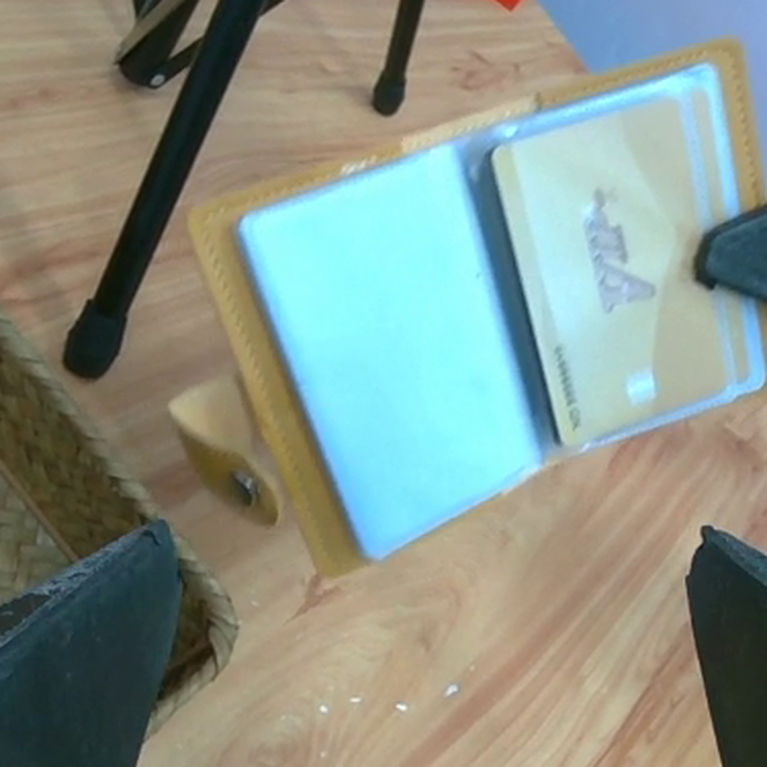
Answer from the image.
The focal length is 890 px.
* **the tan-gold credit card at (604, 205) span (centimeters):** 8
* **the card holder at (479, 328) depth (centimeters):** 24
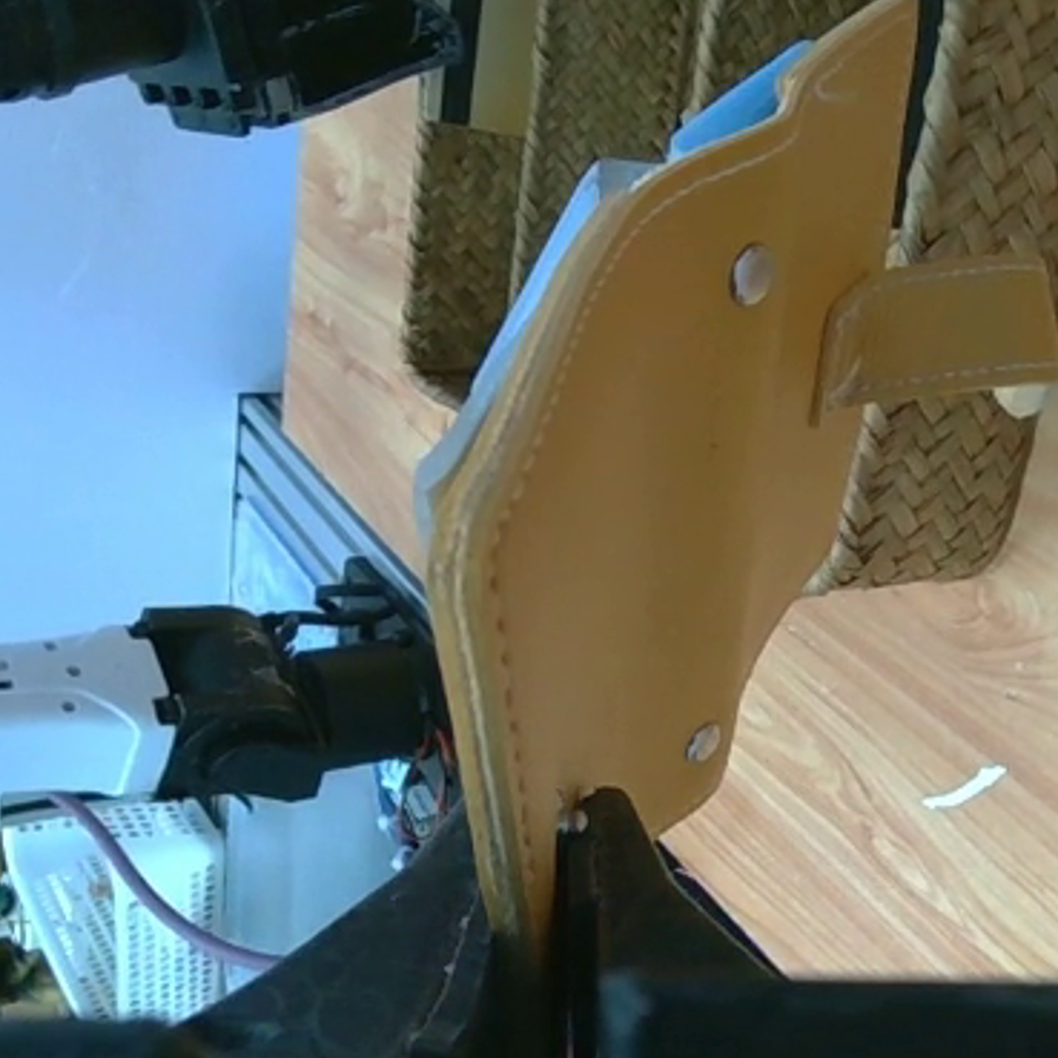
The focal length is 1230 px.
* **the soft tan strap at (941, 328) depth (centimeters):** 18
